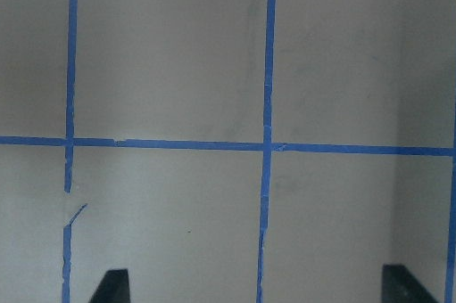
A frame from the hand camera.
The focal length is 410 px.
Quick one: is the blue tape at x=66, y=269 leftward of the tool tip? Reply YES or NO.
YES.

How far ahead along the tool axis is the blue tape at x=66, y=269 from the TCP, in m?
Approx. 0.348 m.

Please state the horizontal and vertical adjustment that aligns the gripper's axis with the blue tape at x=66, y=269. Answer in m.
0.210 m to the left and 0.155 m down.

